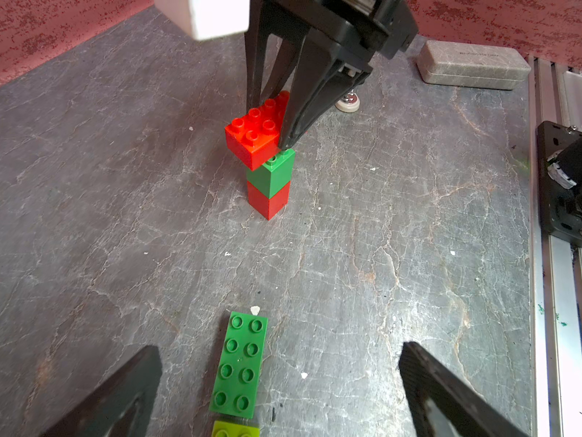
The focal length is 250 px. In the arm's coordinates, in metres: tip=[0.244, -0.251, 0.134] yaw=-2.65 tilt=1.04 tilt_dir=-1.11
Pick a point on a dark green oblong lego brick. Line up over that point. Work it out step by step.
Dark green oblong lego brick: at (269, 178)
Going straight down, the gripper lands at: (274, 371)
Gap right in the image ≈ -0.006 m
Gap up in the image ≈ 0.133 m
Image right, in the arm's axes = (cos(yaw), sin(yaw)) = (cos(-2.65), sin(-2.65)) = (-0.882, -0.472)
Image up, in the arm's axes = (-sin(yaw), cos(yaw)) = (0.472, -0.882)
Move = gap right × image right + gap up × image up = -0.006 × (-0.882, -0.472) + 0.133 × (0.472, -0.882) = (0.068, -0.114) m
New position = tip + move = (0.244, -0.251) + (0.068, -0.114) = (0.312, -0.365) m
Length of the move = √(0.068² + (-0.114)²) = 0.133 m
Lined up before moving (within 0.02 m)? 0.133 ≥ 0.02, so no
